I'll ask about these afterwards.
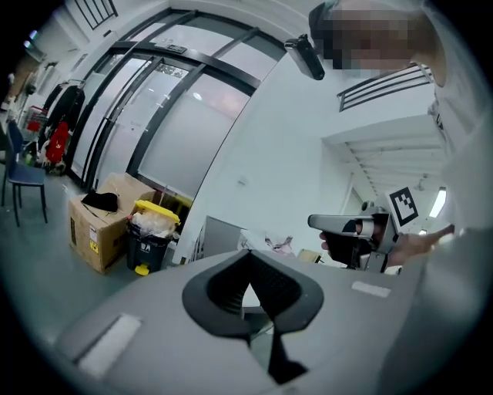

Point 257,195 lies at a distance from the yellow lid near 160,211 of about 94.9cm.
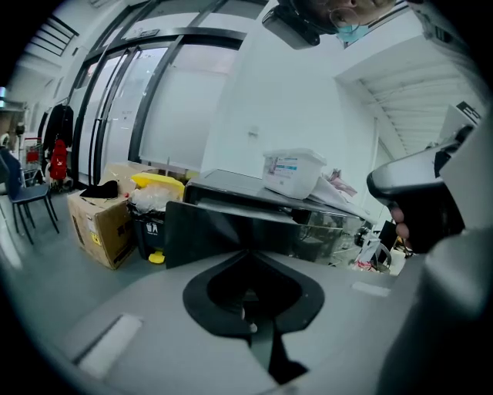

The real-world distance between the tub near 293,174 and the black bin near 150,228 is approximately 91.0cm.
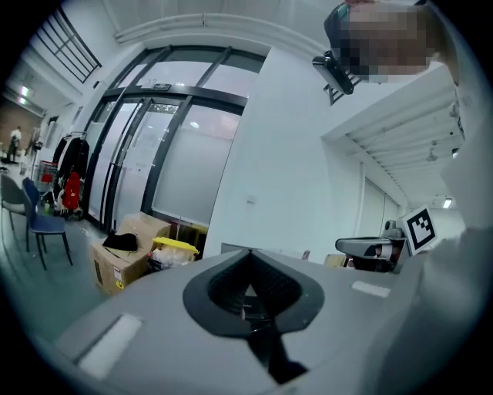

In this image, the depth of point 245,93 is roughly 154.5cm.
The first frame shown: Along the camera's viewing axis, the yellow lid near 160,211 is 75.4cm out.
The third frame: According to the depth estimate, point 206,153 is 148.0cm from the camera.
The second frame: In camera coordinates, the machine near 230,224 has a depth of 10.7cm.
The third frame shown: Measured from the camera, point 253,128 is 127.4cm away.
